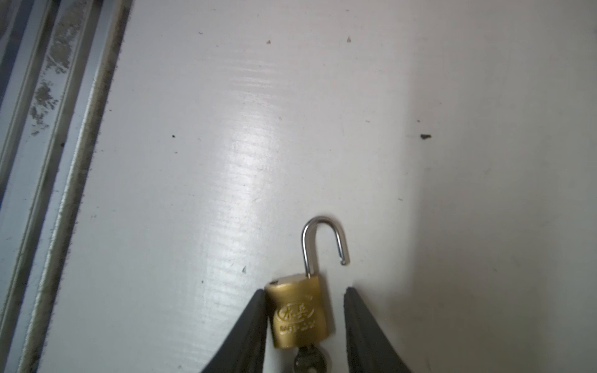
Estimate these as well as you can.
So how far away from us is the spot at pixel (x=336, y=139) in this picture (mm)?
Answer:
107 mm.
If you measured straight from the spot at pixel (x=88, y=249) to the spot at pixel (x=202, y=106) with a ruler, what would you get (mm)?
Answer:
Somewhere around 95 mm.
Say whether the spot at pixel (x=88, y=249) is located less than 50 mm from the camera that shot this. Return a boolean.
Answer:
False
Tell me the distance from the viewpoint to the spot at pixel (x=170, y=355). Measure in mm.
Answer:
Roughly 102 mm.
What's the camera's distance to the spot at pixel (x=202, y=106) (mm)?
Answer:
That's 116 mm.
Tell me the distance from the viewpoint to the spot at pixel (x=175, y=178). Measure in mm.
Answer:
113 mm or so.
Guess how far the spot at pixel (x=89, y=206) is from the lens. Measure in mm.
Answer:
116 mm or so.
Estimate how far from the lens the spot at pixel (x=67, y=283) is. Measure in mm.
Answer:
The depth is 111 mm.
